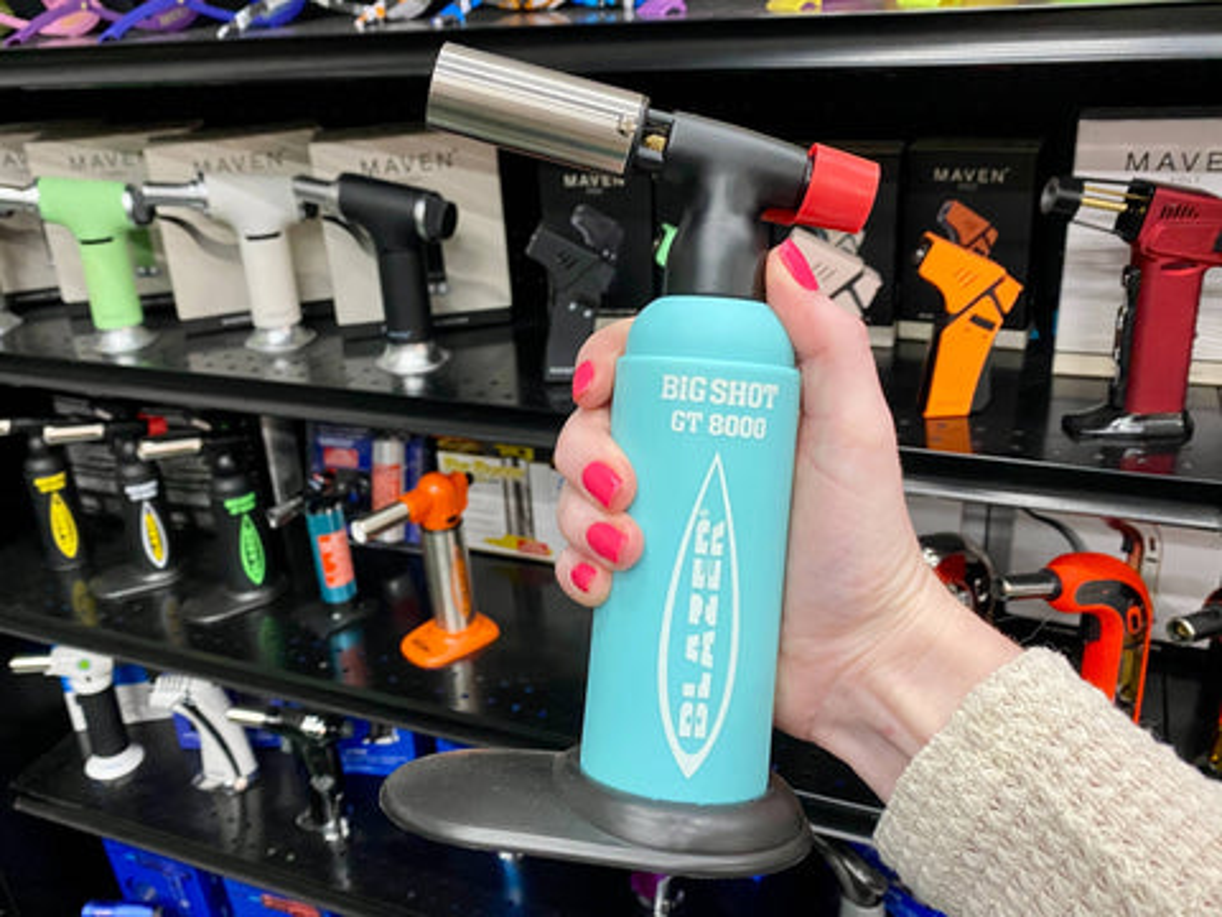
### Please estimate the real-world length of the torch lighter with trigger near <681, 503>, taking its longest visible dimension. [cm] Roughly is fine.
21

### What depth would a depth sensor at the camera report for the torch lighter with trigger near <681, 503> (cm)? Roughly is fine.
45

